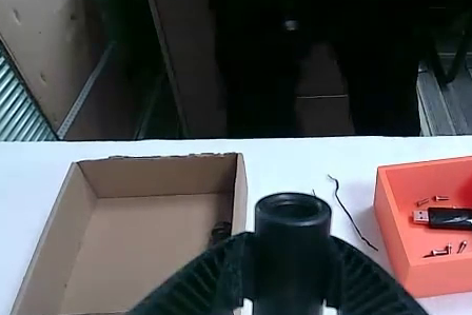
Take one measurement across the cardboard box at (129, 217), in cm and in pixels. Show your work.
True span ≈ 18.5 cm
Endpoints: (13, 305), (214, 155)
Span in pixels = √((214 − 13)² + (305 − 155)²) = 251 px
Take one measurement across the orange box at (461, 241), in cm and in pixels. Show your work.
True span ≈ 10.8 cm
Endpoints: (451, 159), (467, 290)
Span in pixels = √((467 − 451)² + (290 − 159)²) = 132 px
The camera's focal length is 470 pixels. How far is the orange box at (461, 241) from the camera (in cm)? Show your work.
Depth = focal length × true span / span in pixels = 470 × 10.8 / 132 = 38.5 cm
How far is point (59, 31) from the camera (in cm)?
120.9
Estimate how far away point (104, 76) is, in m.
1.416
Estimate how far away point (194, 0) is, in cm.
108.4
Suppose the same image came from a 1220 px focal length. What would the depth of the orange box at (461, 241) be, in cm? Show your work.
Depth = focal length × true span / span in pixels = 1220 × 10.8 / 132 = 99.8 cm
